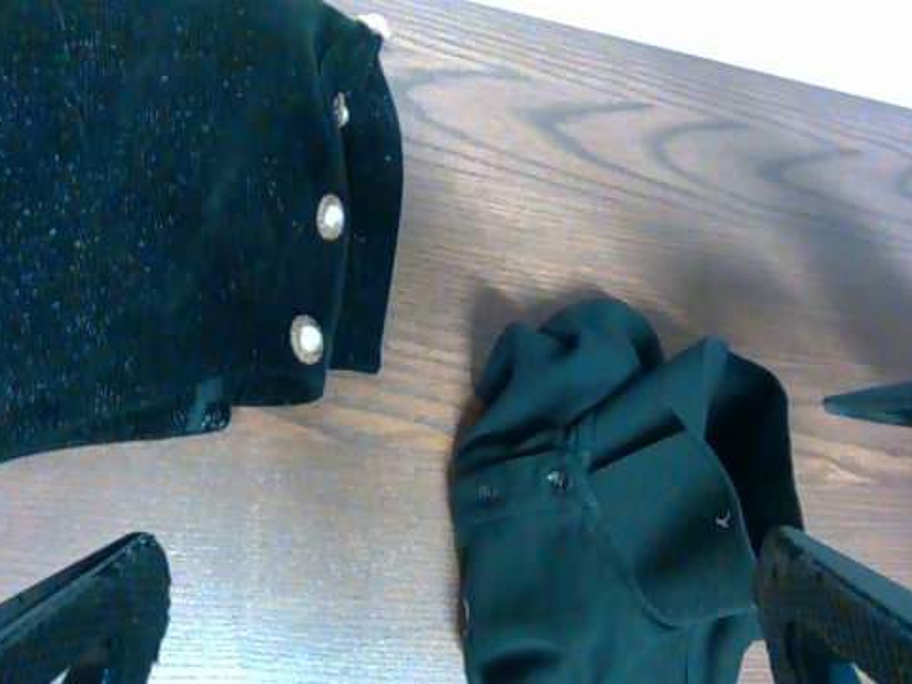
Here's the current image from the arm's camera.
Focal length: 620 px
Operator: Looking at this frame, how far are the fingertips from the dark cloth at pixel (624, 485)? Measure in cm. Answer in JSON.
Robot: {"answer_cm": 21.6}
